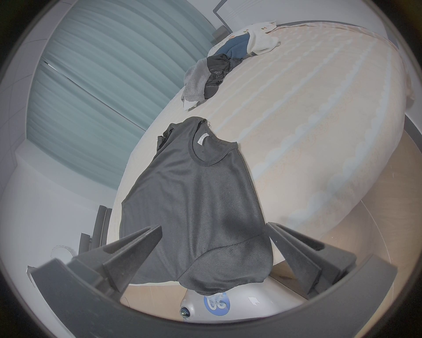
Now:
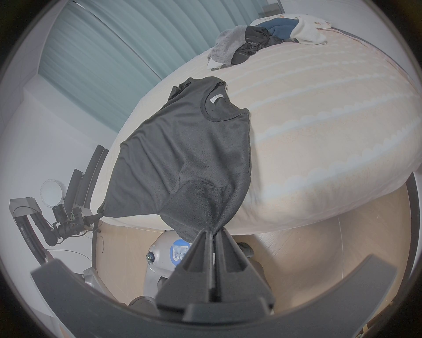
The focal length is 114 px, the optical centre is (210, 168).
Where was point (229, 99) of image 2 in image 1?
[215, 135]
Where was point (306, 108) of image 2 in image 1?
[295, 118]
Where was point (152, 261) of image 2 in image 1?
[188, 315]
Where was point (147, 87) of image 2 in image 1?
[134, 140]
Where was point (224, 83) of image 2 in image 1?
[205, 120]
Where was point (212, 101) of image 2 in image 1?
[200, 143]
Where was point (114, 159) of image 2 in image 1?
[118, 220]
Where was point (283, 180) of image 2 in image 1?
[305, 204]
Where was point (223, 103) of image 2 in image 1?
[211, 142]
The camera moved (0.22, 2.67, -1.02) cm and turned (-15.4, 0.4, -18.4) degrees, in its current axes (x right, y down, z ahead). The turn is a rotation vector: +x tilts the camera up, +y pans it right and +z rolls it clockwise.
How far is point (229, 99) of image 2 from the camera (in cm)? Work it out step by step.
In image 1: (215, 135)
Lens distortion: too large to triangulate
Depth by eye ≈ 23.1 cm
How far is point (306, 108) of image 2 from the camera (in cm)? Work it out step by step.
In image 1: (295, 118)
Lens distortion: too large to triangulate
Depth by eye ≈ 13.0 cm
